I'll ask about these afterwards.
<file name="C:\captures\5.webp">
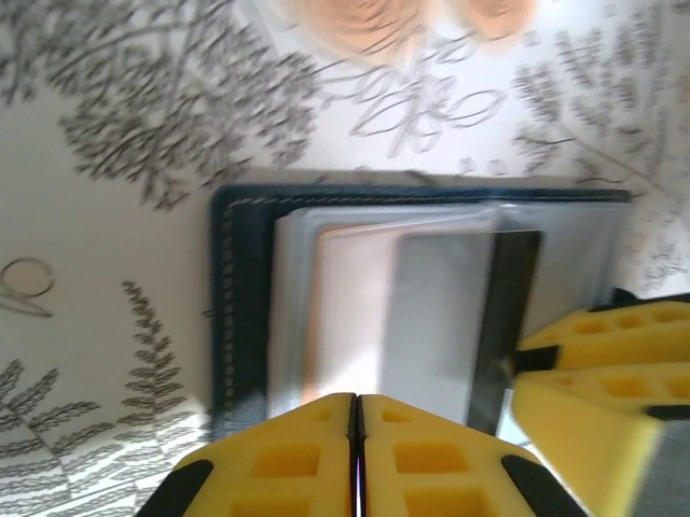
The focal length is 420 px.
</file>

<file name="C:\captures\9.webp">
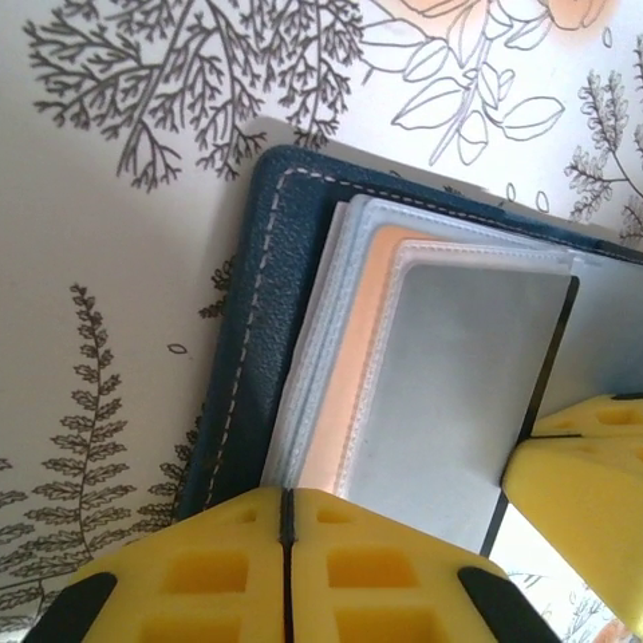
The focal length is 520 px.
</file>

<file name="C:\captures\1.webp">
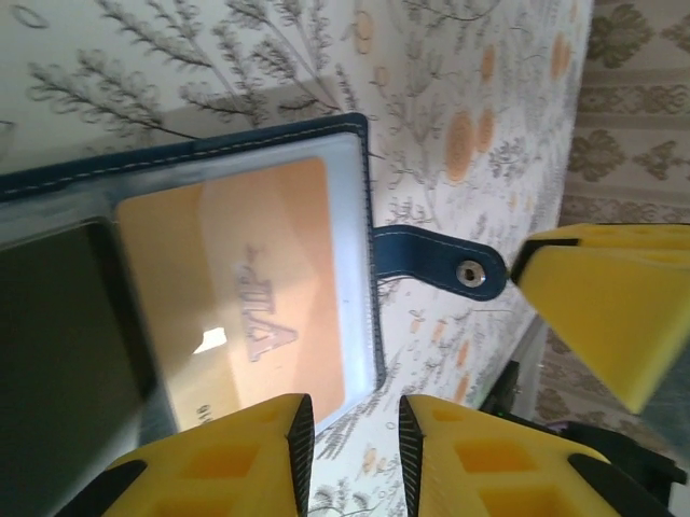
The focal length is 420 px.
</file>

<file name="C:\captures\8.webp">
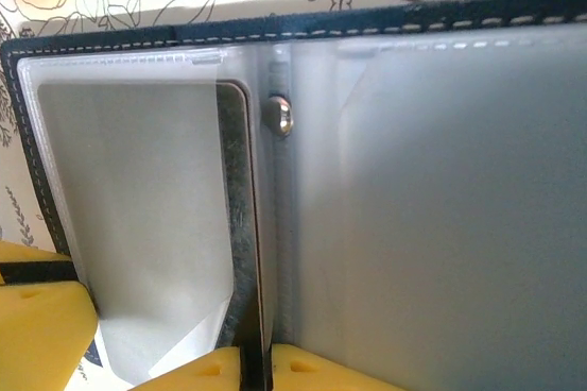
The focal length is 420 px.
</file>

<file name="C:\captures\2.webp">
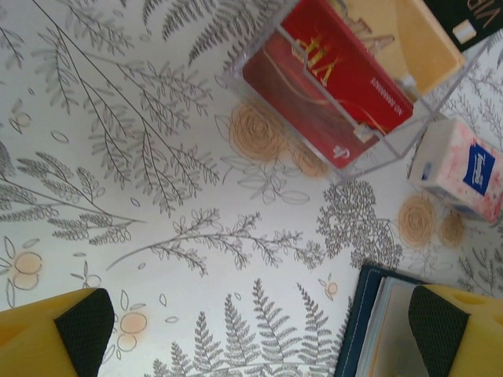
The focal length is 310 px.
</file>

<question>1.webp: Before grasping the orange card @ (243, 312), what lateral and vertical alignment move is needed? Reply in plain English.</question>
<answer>Shift 2.9cm to the left and 1.3cm up.</answer>
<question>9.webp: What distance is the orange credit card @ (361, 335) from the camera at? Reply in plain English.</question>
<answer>Roughly 9.1cm.</answer>
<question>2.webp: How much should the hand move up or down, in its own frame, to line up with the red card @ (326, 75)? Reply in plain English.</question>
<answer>Move 5.5cm up.</answer>
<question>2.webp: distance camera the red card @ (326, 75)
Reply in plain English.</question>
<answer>Estimated at 16.8cm.</answer>
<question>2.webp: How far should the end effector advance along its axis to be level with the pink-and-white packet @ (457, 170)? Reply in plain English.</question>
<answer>Estimated 13.2cm.</answer>
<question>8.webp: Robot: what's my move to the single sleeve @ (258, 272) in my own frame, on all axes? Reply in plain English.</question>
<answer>0.0cm to the right, 2.6cm up and 0.2cm back from the fingertips.</answer>
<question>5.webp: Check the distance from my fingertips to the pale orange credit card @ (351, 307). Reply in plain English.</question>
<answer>My estimate: 2.5cm.</answer>
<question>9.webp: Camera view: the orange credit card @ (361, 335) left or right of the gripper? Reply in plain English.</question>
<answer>I'm going with right.</answer>
